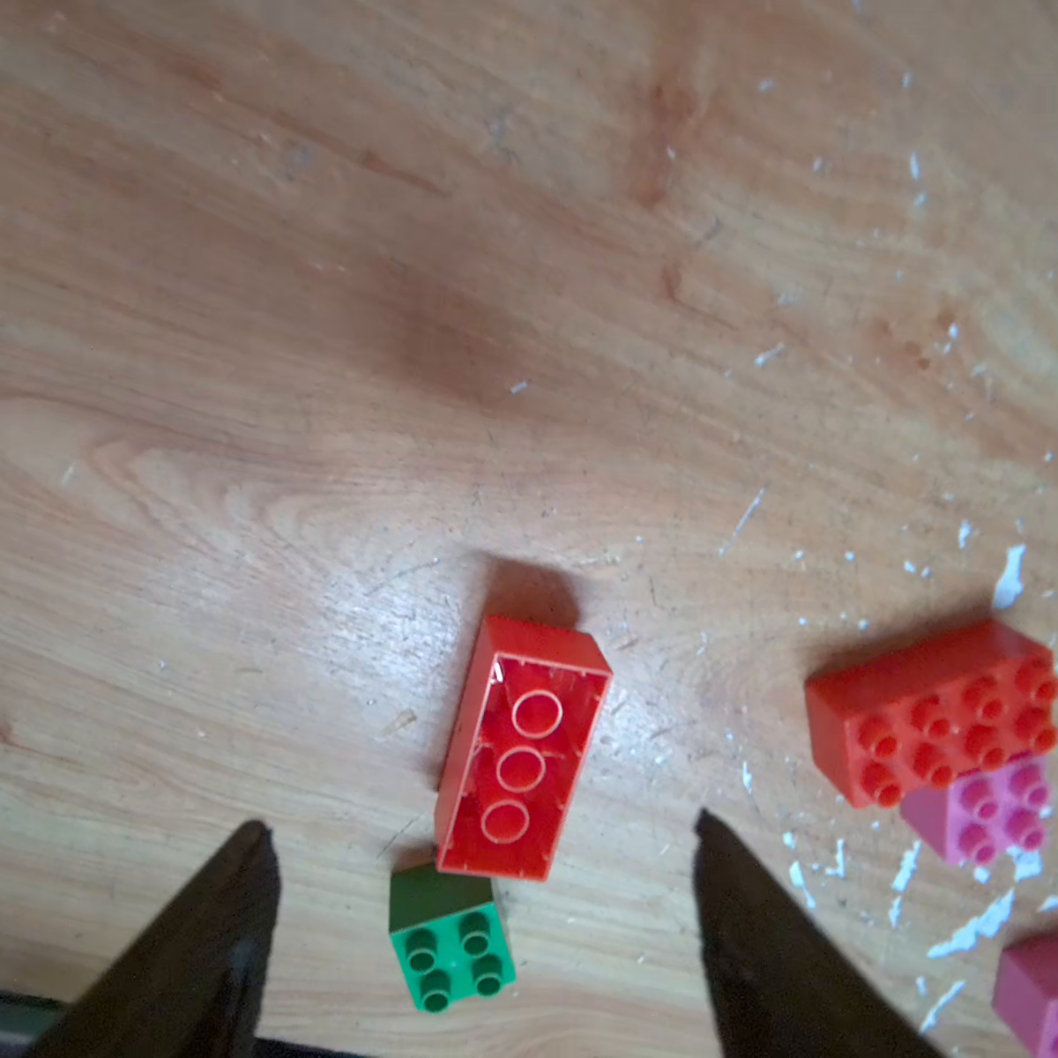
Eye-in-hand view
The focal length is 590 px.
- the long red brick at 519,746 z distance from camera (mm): 152
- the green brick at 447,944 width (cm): 3
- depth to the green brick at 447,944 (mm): 173
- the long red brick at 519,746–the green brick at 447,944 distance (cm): 7
